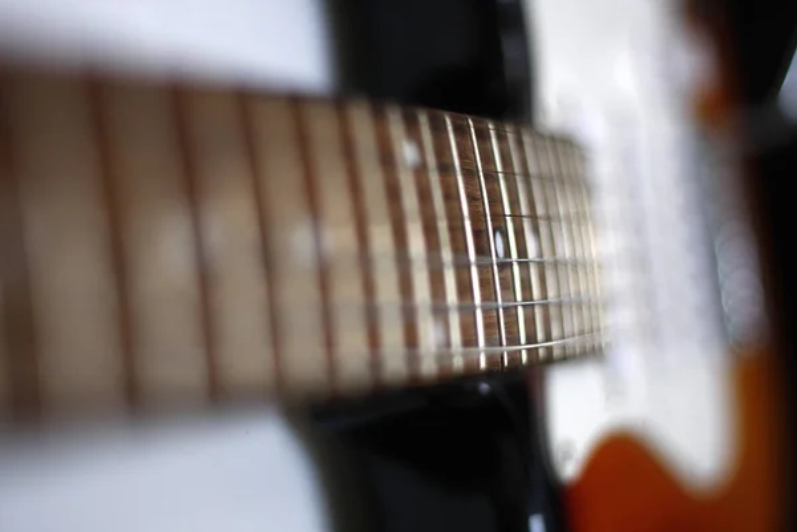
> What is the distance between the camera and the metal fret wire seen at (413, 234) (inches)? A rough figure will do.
9
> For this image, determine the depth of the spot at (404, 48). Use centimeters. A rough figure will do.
30
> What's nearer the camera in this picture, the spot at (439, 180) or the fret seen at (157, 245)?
fret seen at (157, 245)
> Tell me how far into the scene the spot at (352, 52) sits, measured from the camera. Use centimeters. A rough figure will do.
30
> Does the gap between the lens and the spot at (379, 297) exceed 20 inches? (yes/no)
No.
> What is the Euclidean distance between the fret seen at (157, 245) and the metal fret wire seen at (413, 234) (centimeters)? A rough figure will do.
6
